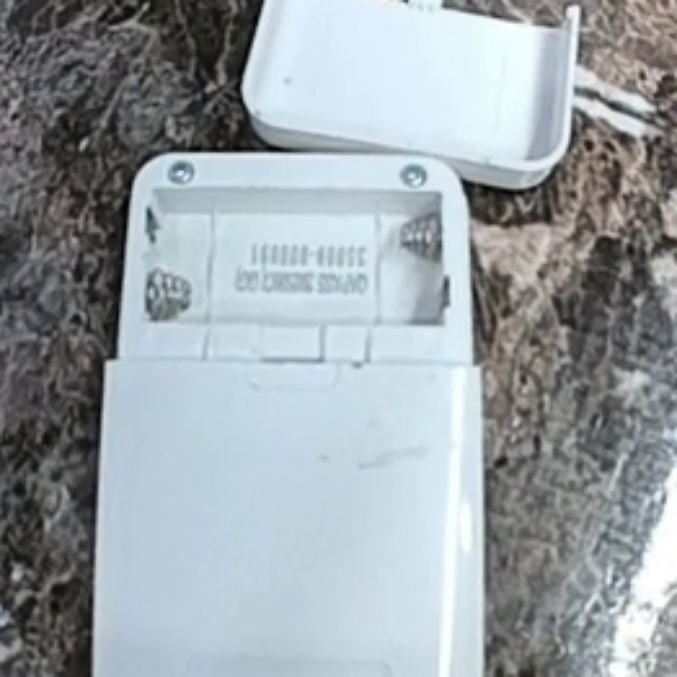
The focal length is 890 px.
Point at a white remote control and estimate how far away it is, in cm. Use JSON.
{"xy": [288, 605], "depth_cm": 11.6}
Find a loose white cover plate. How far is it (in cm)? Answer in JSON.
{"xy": [409, 76], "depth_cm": 15.2}
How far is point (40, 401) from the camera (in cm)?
14.0
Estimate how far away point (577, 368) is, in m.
0.142
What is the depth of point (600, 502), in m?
0.137
